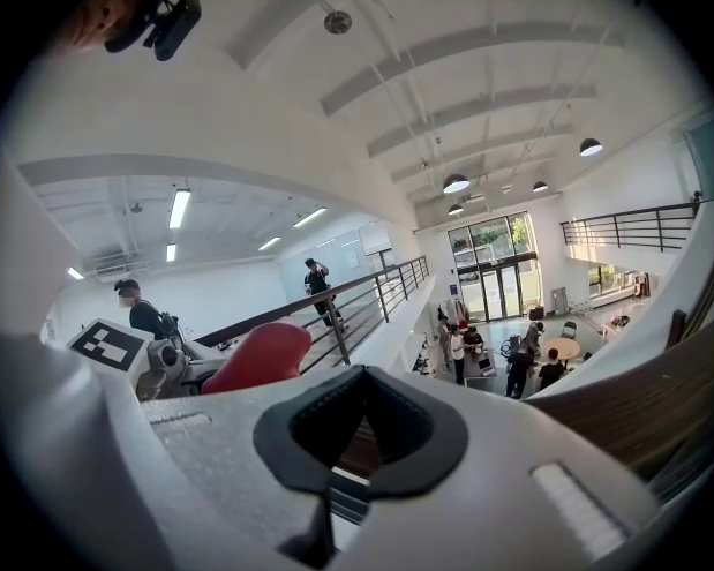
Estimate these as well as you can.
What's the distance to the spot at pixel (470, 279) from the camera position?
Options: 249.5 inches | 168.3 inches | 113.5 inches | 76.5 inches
249.5 inches
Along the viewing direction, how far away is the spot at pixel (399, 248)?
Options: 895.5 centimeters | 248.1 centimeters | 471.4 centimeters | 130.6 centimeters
471.4 centimeters
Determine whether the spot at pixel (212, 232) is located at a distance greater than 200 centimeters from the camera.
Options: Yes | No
Yes
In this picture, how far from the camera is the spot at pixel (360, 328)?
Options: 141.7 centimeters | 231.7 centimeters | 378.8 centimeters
231.7 centimeters
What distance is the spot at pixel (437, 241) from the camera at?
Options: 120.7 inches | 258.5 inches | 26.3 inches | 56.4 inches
258.5 inches
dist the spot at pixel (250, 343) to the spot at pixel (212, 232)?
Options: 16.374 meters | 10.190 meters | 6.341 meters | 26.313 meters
6.341 meters
